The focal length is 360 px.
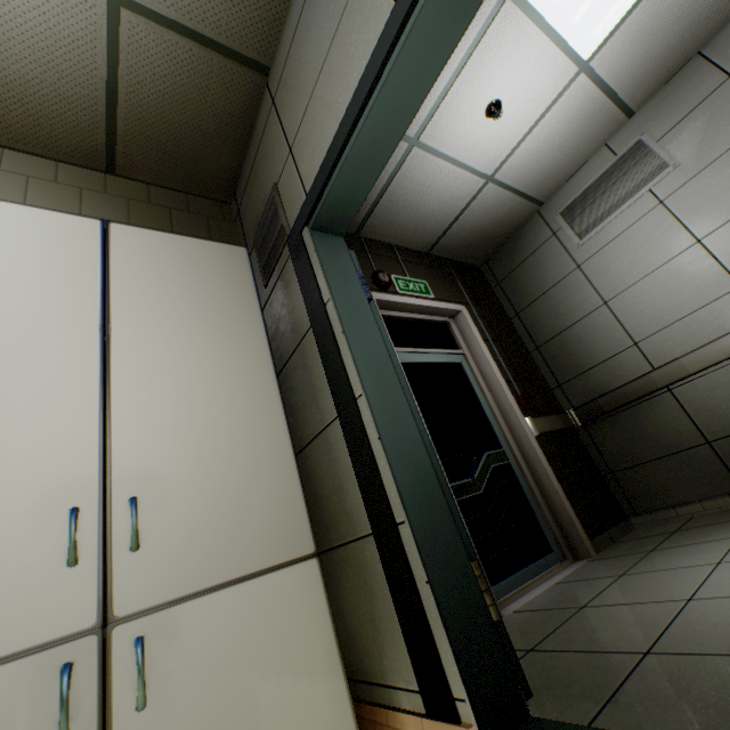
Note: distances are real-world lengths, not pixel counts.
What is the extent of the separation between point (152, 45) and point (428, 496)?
8.87 feet

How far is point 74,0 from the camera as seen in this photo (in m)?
1.77

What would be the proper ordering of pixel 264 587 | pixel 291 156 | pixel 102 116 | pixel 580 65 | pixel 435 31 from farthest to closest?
pixel 580 65
pixel 102 116
pixel 291 156
pixel 435 31
pixel 264 587

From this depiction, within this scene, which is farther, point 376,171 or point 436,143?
point 436,143

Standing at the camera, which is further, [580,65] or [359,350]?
[580,65]

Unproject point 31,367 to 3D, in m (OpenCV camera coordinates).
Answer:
(-1.03, 0.01, 1.13)

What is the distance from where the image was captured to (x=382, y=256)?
3732 millimetres

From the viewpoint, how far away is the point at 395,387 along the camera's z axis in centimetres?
155

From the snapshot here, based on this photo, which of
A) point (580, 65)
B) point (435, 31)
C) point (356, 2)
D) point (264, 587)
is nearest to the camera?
point (264, 587)

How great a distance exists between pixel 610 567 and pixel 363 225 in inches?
133

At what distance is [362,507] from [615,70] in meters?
3.89

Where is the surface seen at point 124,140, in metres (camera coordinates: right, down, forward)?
(-1.54, -1.43, 2.33)

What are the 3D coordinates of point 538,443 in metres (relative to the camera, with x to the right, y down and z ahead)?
(1.61, 0.72, 3.38)

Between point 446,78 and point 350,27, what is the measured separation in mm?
1413

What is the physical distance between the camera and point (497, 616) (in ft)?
3.96

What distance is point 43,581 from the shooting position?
0.90m

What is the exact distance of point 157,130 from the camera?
2342 mm

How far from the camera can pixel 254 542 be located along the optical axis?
3.88ft

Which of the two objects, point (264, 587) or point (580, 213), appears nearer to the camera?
point (264, 587)

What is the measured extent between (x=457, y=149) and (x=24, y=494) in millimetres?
3534

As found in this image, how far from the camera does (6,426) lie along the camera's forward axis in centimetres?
102

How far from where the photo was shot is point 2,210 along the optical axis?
1343 mm

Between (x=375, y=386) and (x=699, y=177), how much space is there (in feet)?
11.7
